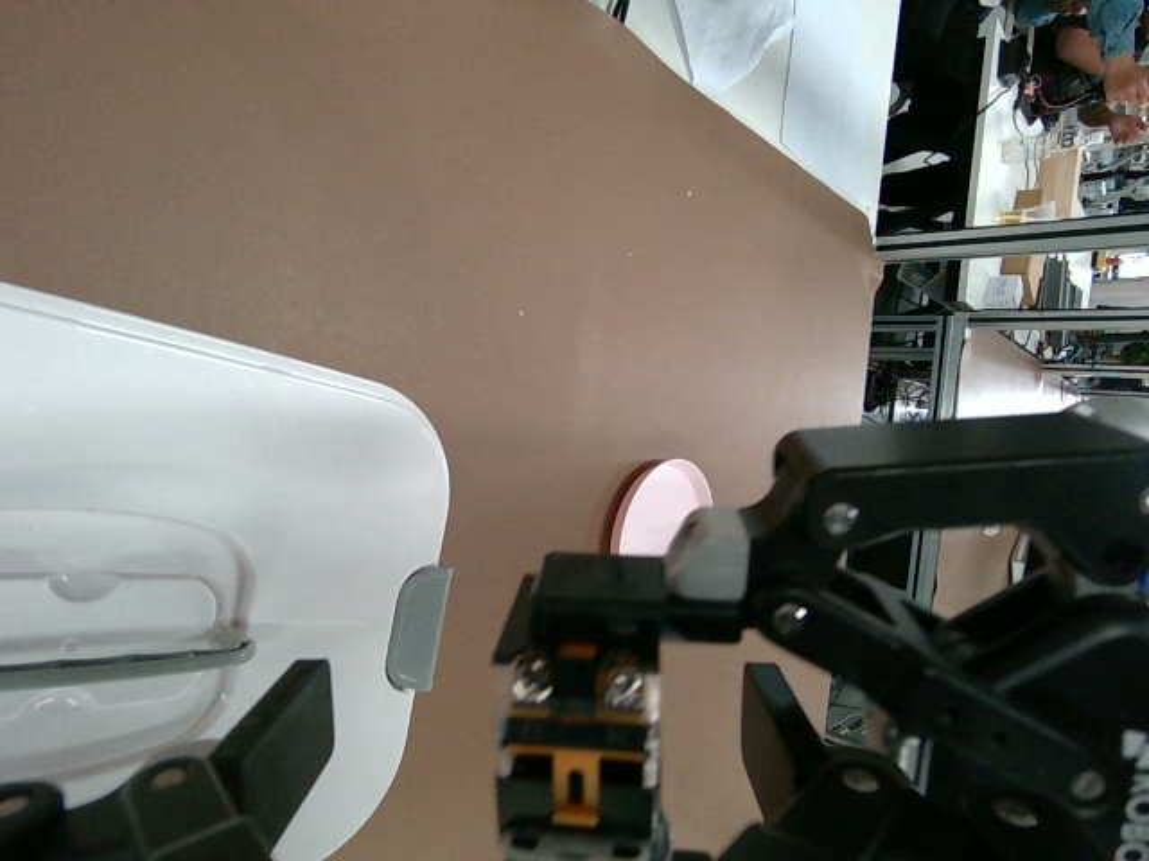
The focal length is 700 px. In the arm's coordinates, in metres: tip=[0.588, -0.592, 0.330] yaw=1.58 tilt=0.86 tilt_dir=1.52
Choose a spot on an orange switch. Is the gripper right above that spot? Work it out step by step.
Orange switch: at (580, 739)
Spot straight below the gripper: (536, 701)
Gap right in the picture ≈ -0.008 m (measured parallel to the ground, though from here the point appears right of the landing spot)
Gap up in the picture ≈ 0.002 m
Picture right, in the arm's axes = (cos(yaw), sin(yaw)) = (cos(1.58), sin(1.58)) = (-0.009, 1.000)
Picture up, in the arm's axes = (-sin(yaw), cos(yaw)) = (-1.000, -0.009)
Move = gap right · picture right + gap up · picture up = -0.008 · (-0.009, 1.000) + 0.002 · (-1.000, -0.009) = (-0.002, -0.008) m
Target = tip + move = (0.588, -0.592) + (-0.002, -0.008) = (0.586, -0.600) m
Length of the move = √((-0.002)² + (-0.008)²) = 0.008 m
Lined up (within 0.02 m)? 0.008 < 0.02, so yes
